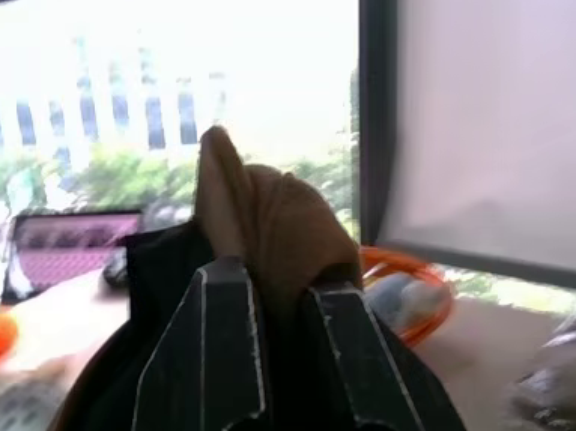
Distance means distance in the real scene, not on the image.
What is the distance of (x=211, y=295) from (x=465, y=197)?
0.827m

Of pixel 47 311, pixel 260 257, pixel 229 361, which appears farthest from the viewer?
pixel 47 311

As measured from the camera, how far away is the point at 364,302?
3.38 inches

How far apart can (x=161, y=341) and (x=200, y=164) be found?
0.198 ft

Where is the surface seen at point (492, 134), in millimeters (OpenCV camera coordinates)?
(270, -107, 829)

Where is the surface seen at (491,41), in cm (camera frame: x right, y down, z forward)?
(25.5, -22.0, 79.8)

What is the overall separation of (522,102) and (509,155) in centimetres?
6.9

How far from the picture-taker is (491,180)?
84.6 centimetres

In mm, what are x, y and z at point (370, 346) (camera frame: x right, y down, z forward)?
(10, 16, 75)

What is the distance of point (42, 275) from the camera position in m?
1.023

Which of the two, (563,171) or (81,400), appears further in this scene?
(563,171)

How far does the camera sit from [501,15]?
785 millimetres

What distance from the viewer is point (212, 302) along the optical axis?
0.082m

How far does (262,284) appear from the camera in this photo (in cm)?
10.0

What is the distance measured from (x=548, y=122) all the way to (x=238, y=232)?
0.764 m

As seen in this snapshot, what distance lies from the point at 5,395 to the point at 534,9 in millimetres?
727

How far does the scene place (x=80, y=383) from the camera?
129 mm

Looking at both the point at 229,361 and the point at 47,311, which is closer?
the point at 229,361

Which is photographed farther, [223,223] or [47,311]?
[47,311]

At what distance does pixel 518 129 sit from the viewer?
0.813m

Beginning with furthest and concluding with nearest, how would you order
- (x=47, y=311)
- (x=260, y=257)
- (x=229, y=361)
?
(x=47, y=311) > (x=260, y=257) > (x=229, y=361)

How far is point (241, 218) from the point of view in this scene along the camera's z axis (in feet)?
0.377

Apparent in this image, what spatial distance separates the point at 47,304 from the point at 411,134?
58.3cm
